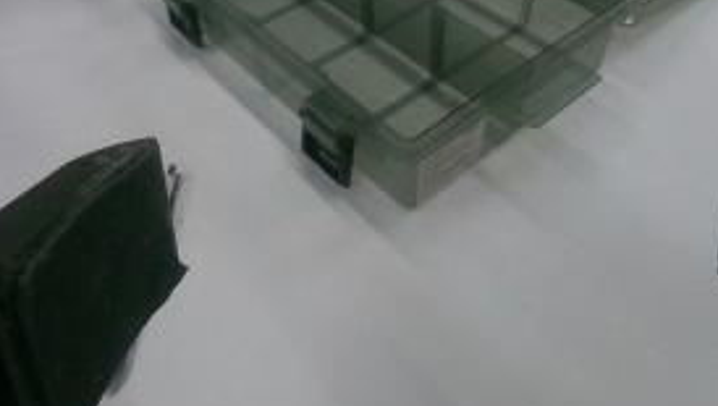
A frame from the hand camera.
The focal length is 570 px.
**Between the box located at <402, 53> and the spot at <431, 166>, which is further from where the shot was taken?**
the box located at <402, 53>

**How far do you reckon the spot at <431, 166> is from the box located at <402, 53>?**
93 mm

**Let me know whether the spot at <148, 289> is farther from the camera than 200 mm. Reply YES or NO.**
NO

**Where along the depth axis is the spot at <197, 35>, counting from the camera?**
277 mm

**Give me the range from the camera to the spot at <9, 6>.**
326 mm

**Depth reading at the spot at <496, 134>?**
225 mm

